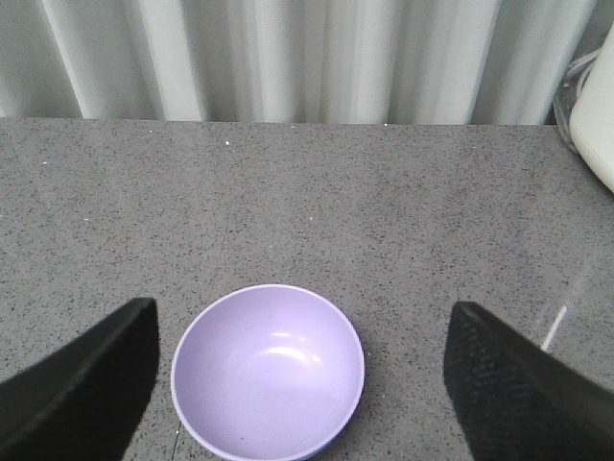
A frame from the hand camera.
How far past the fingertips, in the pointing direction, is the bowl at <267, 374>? about 20.7 centimetres
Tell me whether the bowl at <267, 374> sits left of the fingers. yep
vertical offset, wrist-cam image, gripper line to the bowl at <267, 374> down by 18.1 centimetres
